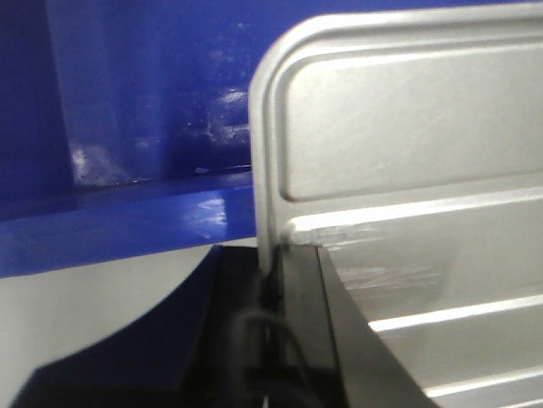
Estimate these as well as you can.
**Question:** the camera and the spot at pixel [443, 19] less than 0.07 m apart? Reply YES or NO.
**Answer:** NO

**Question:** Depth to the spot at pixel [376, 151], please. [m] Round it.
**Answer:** 0.12 m

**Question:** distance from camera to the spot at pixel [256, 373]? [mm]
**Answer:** 77 mm

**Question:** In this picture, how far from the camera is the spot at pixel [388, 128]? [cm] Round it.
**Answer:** 12 cm

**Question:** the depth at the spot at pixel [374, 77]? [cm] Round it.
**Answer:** 11 cm

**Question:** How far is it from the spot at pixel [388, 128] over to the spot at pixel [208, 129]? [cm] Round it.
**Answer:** 22 cm

